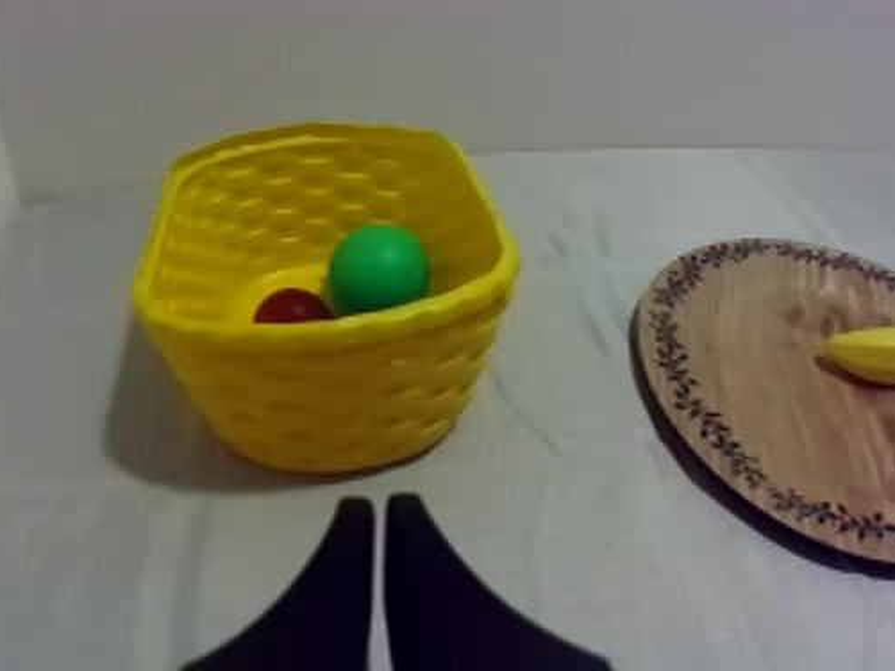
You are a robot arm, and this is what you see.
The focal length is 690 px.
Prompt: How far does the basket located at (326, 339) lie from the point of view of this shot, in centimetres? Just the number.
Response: 28.2

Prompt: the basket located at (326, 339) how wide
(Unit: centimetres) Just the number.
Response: 17.3

